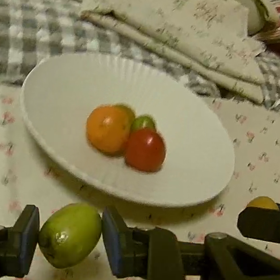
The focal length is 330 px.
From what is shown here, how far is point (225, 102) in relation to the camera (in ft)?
1.449

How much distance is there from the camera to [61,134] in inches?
11.09

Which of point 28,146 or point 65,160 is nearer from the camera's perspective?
point 65,160

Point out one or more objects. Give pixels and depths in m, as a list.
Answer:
- white ribbed plate [75,84]: 0.338 m
- green fruit [143,122]: 0.317 m
- red fruit [145,150]: 0.286 m
- orange fruit [108,129]: 0.288 m

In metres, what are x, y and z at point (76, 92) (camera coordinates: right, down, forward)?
(-0.064, -0.049, 0.336)

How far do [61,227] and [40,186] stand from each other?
0.117 m

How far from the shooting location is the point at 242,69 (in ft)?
1.619

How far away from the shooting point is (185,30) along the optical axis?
52.9 cm

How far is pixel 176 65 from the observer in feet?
1.454

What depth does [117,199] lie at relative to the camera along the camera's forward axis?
277mm

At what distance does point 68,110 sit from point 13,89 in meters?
0.064

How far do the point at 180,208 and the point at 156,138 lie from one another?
0.222ft

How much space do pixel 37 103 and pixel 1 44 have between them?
0.322 feet

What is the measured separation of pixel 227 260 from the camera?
0.088 m

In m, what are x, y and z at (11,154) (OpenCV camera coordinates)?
(-0.107, 0.013, 0.262)

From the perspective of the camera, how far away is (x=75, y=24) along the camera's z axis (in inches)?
15.22

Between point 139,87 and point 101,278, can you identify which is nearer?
point 101,278

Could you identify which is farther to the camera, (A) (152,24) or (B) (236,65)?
(B) (236,65)
